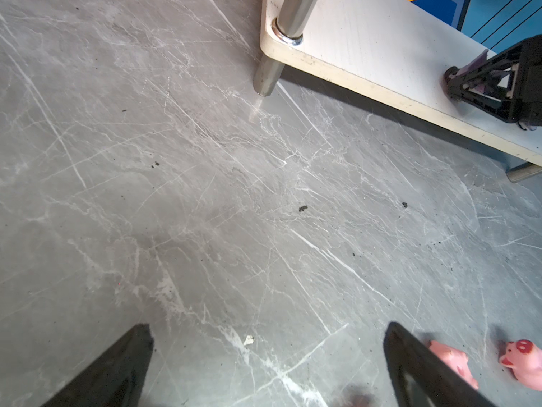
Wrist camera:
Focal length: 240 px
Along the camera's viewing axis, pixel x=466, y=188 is 36 centimeters out.
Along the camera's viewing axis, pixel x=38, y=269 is 15 centimeters out.
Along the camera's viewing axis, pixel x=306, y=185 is 25 centimeters out.
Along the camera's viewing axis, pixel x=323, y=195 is 25 centimeters out.
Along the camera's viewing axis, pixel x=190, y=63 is 25 centimeters out.
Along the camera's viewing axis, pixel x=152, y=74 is 22 centimeters out.
